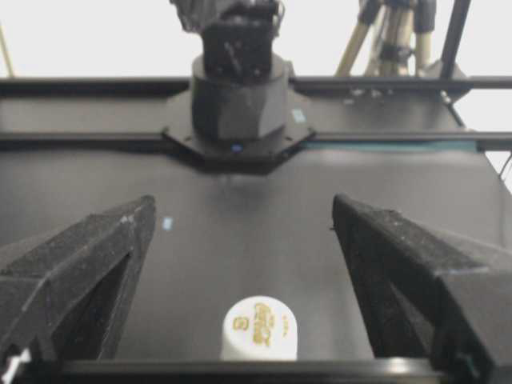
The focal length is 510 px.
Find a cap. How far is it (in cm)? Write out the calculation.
Position in the image: (259, 326)
Endpoints: (222, 327), (297, 329)
Size in pixels = √((297 − 222)² + (329 − 327)²) = 75 px
Actual size ≈ 2.6 cm
Distance from the camera = focal length × actual size / size in pixels = 510 × 2.6 / 75 = 17.7 cm
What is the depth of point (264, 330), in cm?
17.4
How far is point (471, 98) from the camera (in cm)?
76.5
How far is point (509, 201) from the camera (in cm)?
53.1
